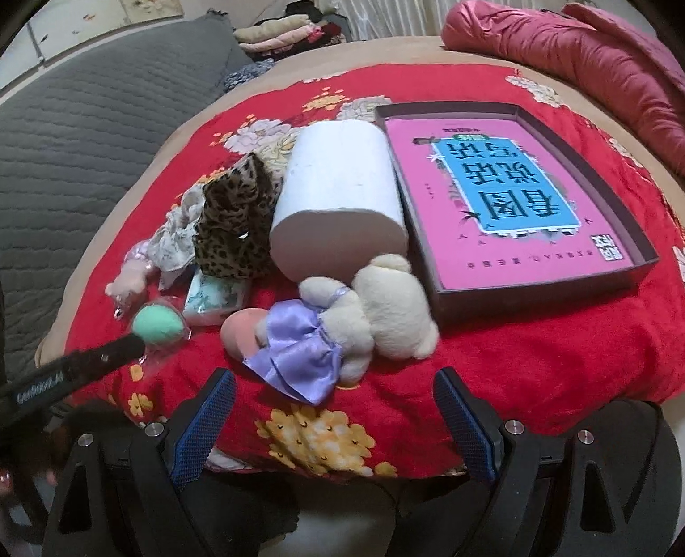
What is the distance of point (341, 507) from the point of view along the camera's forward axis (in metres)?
0.457

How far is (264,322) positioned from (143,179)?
2.315 feet

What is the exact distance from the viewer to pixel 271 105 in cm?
55.4

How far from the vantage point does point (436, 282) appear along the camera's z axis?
0.149m

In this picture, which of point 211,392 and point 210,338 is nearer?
point 211,392

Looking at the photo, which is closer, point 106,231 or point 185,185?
point 185,185

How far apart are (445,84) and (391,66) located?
0.630 feet

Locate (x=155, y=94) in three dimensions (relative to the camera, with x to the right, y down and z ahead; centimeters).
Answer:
(-70.0, -72.0, 69.5)

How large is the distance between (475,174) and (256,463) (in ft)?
1.120

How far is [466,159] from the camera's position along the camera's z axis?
0.868ft

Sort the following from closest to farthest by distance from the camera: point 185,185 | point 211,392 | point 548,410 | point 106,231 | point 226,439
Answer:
point 211,392 < point 548,410 < point 226,439 < point 185,185 < point 106,231

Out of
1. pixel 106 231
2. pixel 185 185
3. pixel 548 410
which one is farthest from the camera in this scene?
pixel 106 231

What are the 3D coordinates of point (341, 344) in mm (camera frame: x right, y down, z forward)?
(0, 36, 147)

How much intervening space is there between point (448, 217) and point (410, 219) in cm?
5.4

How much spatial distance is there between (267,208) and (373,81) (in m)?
0.524

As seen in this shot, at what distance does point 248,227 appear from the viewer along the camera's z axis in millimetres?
193

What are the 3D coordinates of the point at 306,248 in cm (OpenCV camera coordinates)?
(-2.3, -2.0, 17.9)

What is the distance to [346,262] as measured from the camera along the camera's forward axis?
0.189m

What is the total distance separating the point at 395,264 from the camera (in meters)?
0.158

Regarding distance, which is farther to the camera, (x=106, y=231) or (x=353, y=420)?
(x=106, y=231)

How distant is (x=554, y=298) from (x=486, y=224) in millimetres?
86

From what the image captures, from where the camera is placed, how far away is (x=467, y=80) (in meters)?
0.450

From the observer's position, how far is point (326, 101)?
1.589 feet
